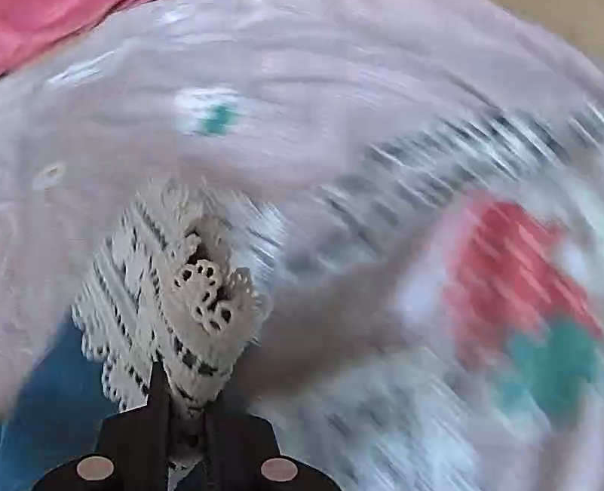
What is the Euclidean distance between the surface at (306,297) and the surface at (523,280)? (in millimetres) Leave out the unit. 101
how far away is the surface at (492,416) from the camera in this shot
(in millimetres) Leave out the unit. 150
What distance separates the surface at (473,99) from the camera? (in millimetres) Leave out the unit. 275
